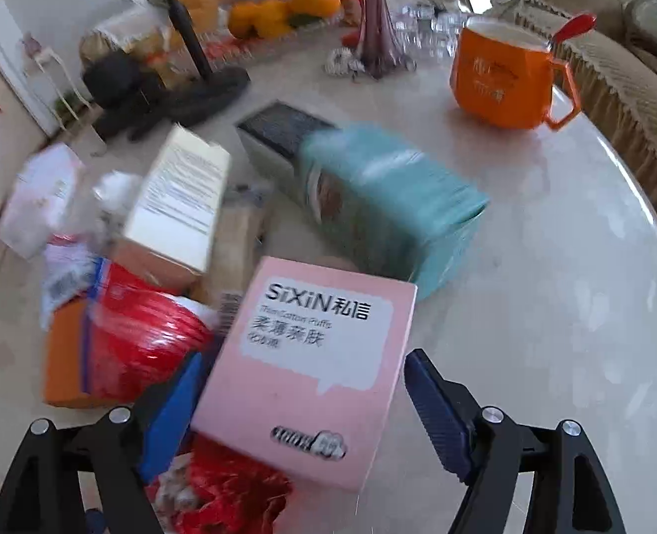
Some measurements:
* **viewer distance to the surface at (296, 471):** 0.077 m.
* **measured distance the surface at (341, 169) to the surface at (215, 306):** 0.092 m.
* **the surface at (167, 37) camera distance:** 0.359 m.
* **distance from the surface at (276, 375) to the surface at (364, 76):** 0.312 m.
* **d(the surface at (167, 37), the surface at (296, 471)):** 0.602 m.
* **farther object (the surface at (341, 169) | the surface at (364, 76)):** The surface at (364, 76).
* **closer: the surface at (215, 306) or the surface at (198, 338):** The surface at (198, 338).
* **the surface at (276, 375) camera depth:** 0.094 m.
